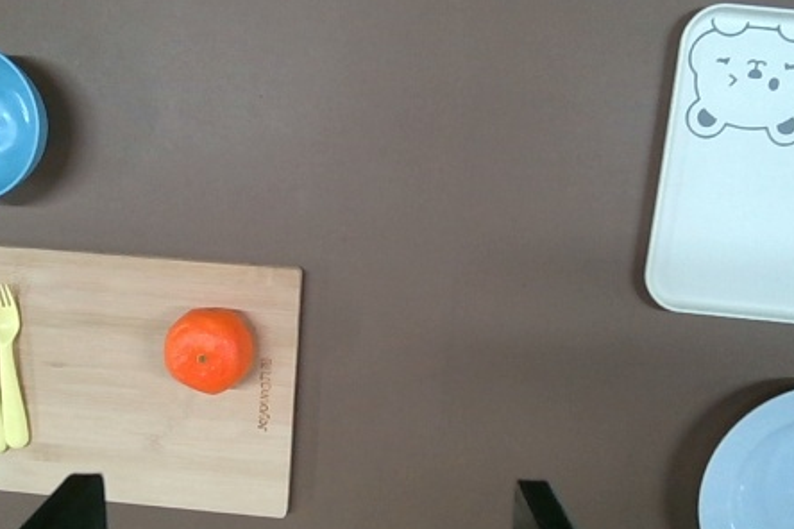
The small round bright orange fruit lies ahead of the gripper tips, along the gripper axis, by 41 centimeters.
The left/right gap between the gripper fingers and the small round bright orange fruit measures 11 centimeters to the left.
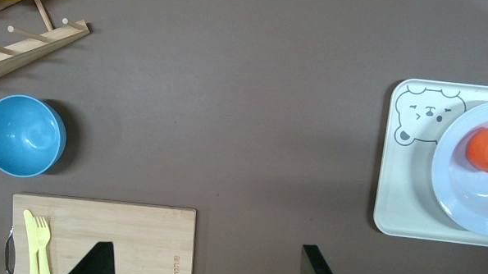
The pale wooden cutting board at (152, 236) lies ahead of the gripper tips, along the gripper axis, by 38 centimeters.
The left/right gap between the gripper fingers and the pale wooden cutting board measures 12 centimeters to the left.
